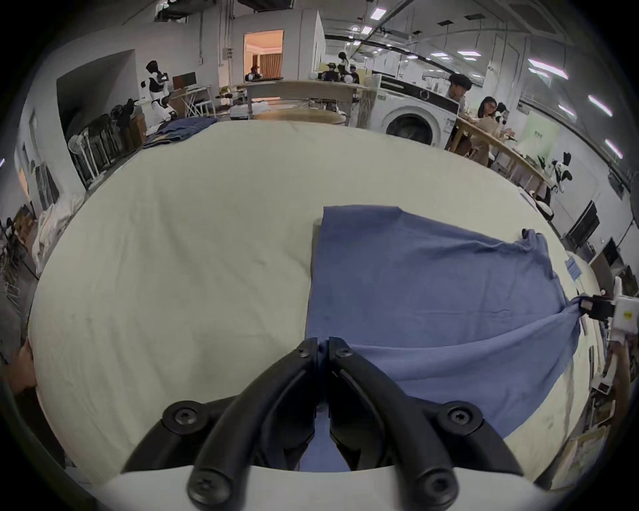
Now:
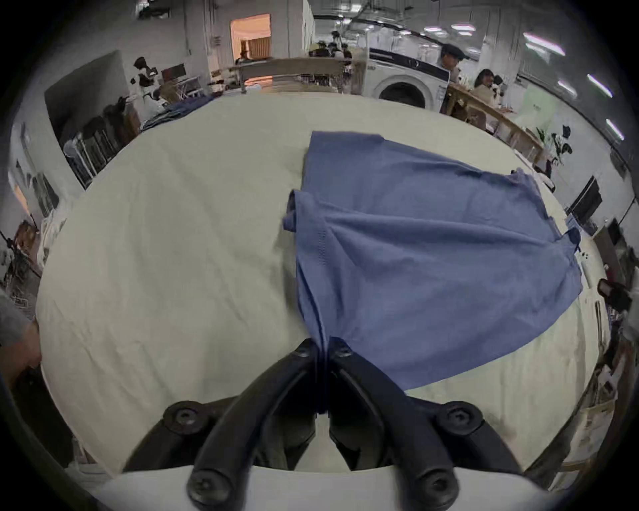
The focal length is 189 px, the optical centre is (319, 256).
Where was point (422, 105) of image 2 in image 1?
[429, 138]
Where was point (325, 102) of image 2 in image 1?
[334, 141]
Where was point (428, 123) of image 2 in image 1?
[440, 171]
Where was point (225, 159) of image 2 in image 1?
[218, 225]
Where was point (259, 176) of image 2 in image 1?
[257, 264]
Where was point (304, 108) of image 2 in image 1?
[311, 150]
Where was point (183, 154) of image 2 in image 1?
[174, 204]
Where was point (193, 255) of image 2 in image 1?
[189, 368]
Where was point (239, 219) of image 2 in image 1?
[236, 332]
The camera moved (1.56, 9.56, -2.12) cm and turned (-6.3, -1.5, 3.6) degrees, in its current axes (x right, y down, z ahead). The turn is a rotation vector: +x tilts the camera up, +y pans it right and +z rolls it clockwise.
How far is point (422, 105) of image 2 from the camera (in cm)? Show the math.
Same point in image 1: (429, 138)
Lens distortion: too large to triangulate
Depth ≈ 91.8 cm
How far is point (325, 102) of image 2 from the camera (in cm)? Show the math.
Same point in image 1: (334, 141)
Lens distortion: too large to triangulate
Depth ≈ 47.7 cm
